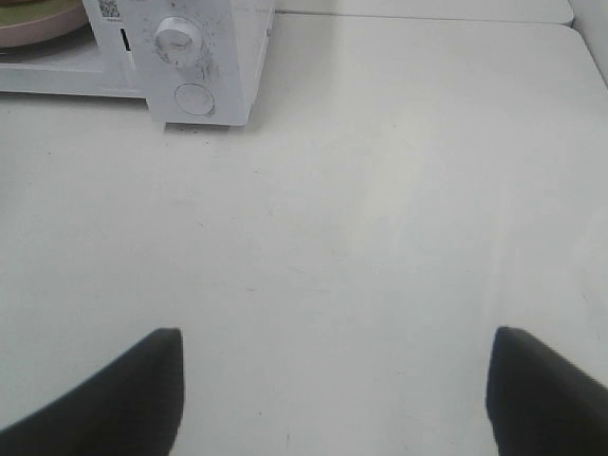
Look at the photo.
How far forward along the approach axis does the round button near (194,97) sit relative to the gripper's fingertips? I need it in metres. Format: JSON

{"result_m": 0.403}

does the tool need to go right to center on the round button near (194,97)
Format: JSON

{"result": false}

